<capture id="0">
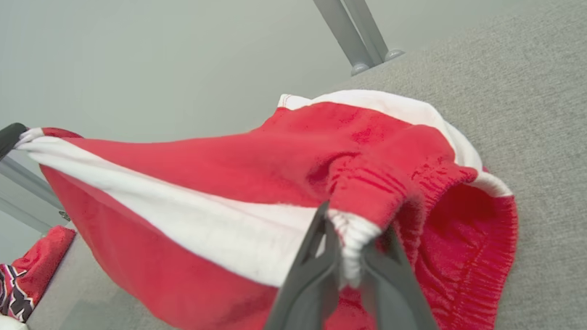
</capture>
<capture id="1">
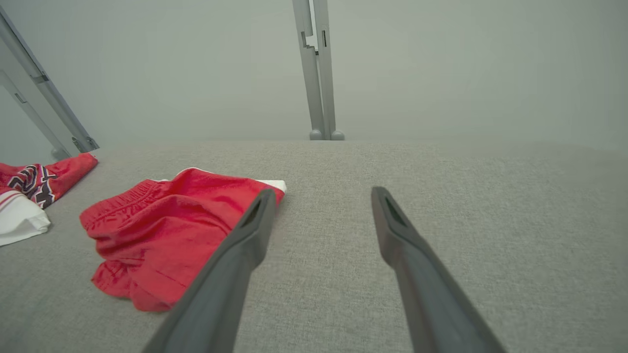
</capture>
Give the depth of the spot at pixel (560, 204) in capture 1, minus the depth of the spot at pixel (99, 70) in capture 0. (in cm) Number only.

-54.8

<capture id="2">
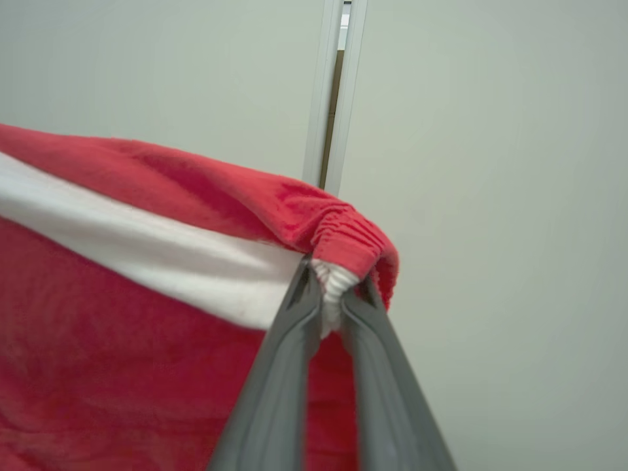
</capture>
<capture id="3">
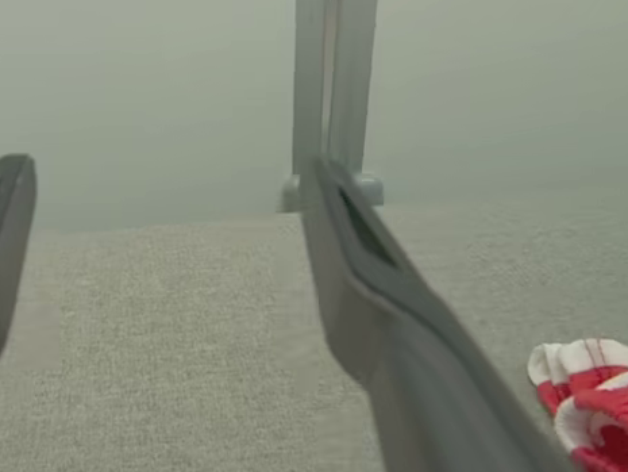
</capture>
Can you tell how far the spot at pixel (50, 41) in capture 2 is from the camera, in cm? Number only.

79.9

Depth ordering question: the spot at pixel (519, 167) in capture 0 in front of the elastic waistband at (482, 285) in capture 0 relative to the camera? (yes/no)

no

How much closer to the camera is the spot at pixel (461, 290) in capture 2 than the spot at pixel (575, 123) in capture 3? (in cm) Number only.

16.0

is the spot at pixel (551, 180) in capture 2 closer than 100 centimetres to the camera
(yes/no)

yes

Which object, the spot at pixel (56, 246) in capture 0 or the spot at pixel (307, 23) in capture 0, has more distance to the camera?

spot at pixel (307, 23) in capture 0

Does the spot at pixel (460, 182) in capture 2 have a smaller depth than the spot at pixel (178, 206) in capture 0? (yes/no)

no

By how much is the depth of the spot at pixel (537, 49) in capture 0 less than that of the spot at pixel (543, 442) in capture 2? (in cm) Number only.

37.7

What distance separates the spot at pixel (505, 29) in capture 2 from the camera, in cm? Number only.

57.9

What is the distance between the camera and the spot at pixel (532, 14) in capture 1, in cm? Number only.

45.3

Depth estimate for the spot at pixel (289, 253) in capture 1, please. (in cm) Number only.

24.1

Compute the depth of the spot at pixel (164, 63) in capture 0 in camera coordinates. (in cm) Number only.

75.1

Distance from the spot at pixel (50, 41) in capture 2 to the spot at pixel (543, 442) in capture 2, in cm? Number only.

143.6

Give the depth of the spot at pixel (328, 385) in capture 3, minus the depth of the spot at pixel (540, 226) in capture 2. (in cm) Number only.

-28.4

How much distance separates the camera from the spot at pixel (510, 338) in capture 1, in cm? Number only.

16.5

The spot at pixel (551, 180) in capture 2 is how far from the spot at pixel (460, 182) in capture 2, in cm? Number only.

16.1

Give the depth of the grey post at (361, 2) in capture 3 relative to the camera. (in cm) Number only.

64.9

